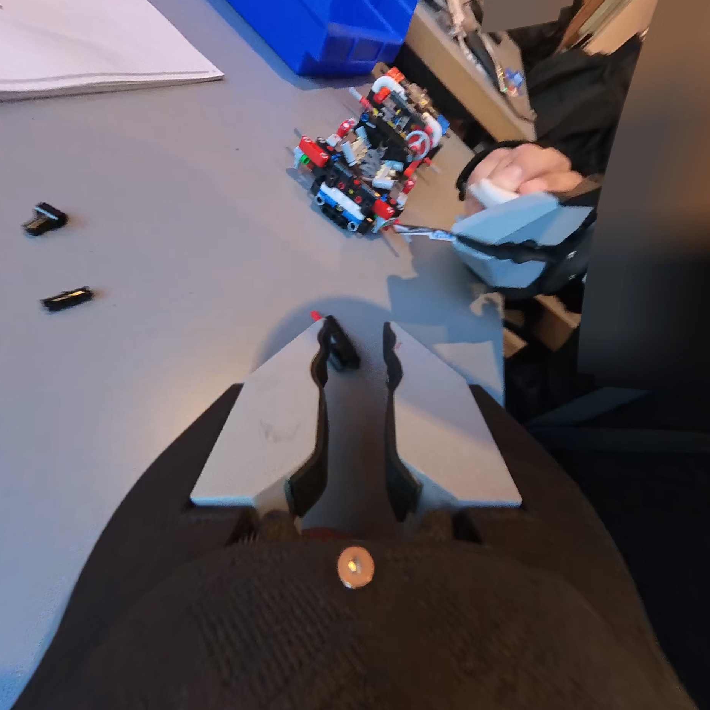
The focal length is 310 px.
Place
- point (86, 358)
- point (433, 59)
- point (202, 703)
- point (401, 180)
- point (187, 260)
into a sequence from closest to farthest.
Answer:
point (202, 703) < point (86, 358) < point (187, 260) < point (401, 180) < point (433, 59)

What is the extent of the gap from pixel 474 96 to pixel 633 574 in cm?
62.9

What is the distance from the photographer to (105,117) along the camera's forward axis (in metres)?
0.18

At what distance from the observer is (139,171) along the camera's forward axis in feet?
0.57

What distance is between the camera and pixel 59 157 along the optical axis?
15.4 centimetres

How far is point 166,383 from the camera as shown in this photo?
5.43 inches

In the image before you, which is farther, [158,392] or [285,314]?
[285,314]

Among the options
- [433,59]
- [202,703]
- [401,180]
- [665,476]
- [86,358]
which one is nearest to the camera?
[202,703]

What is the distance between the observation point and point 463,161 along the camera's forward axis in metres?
0.49

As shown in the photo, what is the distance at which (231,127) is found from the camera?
0.760 feet

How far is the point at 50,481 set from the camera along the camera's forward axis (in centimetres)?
10.7

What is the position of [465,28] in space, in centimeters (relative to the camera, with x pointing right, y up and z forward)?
(20.2, 59.6, 55.2)

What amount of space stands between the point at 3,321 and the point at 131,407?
5.4cm

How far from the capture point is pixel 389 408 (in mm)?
87

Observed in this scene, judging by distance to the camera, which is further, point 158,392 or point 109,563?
point 158,392

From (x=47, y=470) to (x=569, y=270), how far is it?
0.32 m

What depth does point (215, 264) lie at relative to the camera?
17.6cm

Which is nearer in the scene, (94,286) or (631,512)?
(94,286)

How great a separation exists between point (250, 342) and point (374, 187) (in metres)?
0.17

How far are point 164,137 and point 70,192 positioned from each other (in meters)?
0.07

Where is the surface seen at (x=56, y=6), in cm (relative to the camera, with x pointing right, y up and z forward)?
(-18.3, 21.4, 18.9)

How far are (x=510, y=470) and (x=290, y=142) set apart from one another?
11.81 inches

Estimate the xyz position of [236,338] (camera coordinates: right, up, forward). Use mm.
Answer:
(-63, 9, 164)
